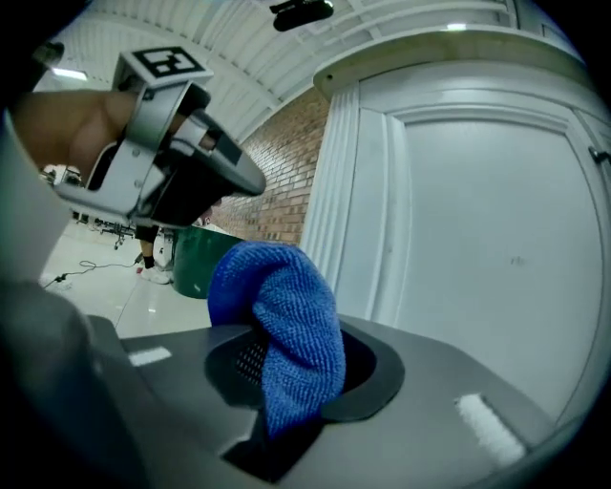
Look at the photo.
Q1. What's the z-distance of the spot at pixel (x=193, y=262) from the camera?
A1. 82.3 cm

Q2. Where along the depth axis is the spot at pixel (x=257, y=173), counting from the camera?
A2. 14.5 cm

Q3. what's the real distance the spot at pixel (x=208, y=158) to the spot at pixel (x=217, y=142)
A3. 1.5 cm

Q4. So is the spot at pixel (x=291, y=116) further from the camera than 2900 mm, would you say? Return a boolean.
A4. false

